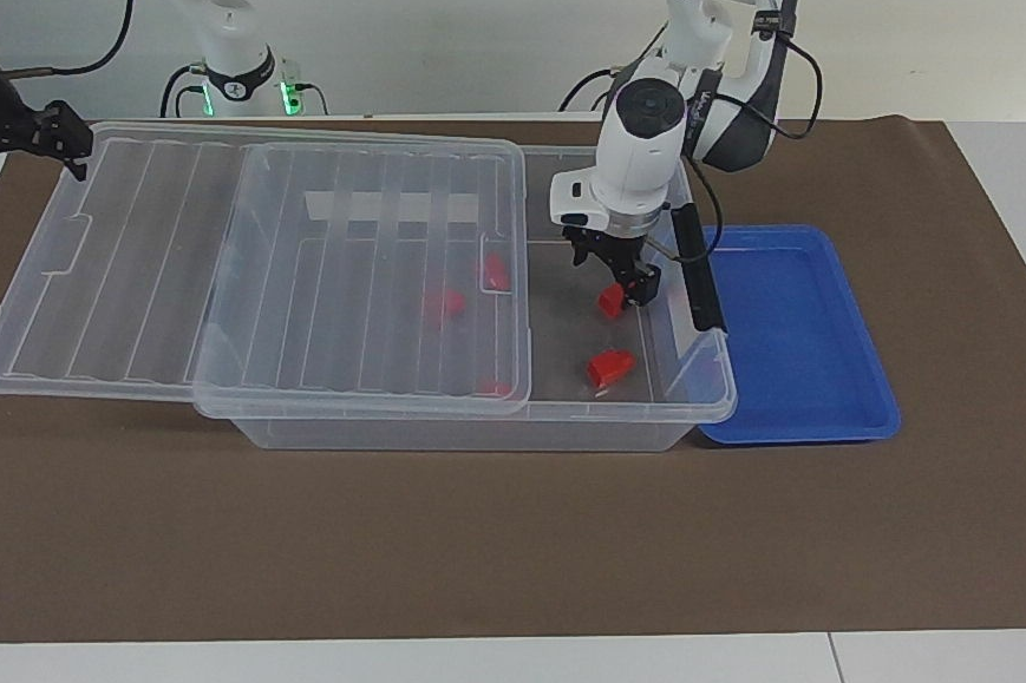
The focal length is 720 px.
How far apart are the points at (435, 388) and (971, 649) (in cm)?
65.0
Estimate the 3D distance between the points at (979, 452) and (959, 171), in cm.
51.4
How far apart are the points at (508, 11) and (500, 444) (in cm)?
123.6
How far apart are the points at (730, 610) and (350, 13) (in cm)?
150.8
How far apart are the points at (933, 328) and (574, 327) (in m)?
0.509
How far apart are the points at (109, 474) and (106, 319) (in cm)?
21.8
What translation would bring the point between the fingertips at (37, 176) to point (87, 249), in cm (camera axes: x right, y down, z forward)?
0.7, 7.6, 8.8
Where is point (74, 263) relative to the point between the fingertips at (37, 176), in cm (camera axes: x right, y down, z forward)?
-0.2, 9.3, 7.8
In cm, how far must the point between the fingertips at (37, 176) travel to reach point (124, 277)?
14.0
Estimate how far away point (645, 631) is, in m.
0.788
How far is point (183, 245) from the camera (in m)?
0.858
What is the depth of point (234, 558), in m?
0.828
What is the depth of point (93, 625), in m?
0.784
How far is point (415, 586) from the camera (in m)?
0.814
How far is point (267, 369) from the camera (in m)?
0.770
